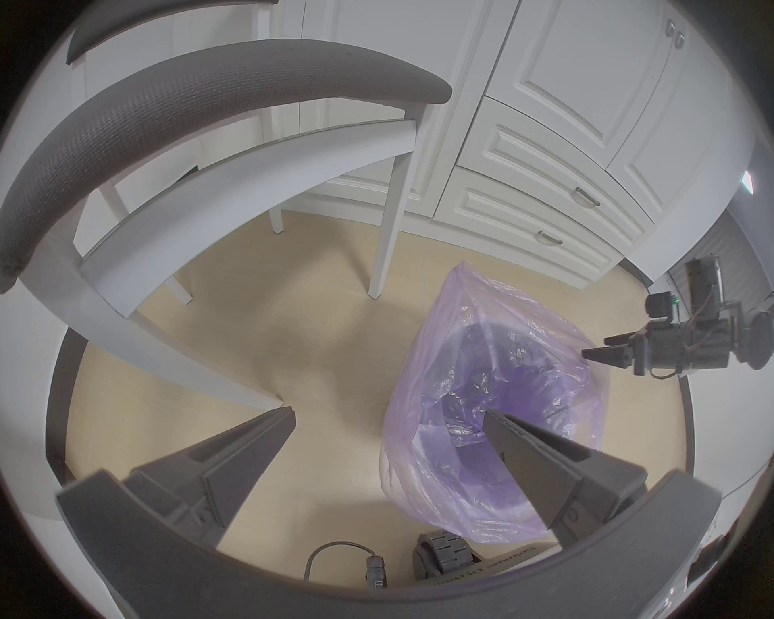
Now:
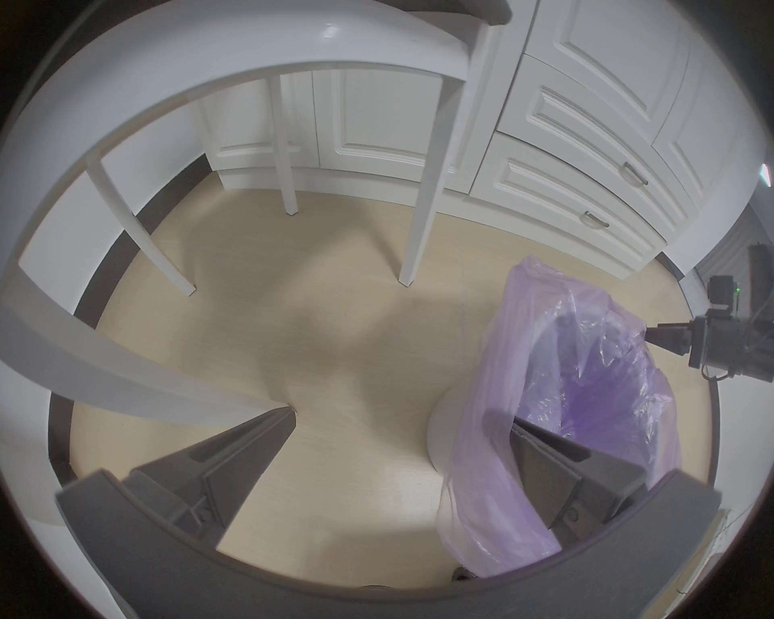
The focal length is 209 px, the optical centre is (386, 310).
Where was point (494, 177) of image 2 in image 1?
[455, 204]
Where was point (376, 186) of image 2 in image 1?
[352, 209]
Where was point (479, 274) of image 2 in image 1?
[438, 288]
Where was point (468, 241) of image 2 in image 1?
[431, 259]
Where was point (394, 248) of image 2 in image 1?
[366, 265]
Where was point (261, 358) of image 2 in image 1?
[252, 358]
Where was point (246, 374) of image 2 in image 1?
[240, 371]
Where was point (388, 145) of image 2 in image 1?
[363, 175]
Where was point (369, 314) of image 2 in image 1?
[343, 321]
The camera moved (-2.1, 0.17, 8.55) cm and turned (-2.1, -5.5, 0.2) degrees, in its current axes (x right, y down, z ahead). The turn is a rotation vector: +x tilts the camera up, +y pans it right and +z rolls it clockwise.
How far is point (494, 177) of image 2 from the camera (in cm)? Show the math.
In image 1: (455, 204)
Lens distortion: too large to triangulate
Depth ~ 42.7 cm
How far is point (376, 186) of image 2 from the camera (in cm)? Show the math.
In image 1: (352, 209)
Lens distortion: too large to triangulate
Depth ~ 52.4 cm
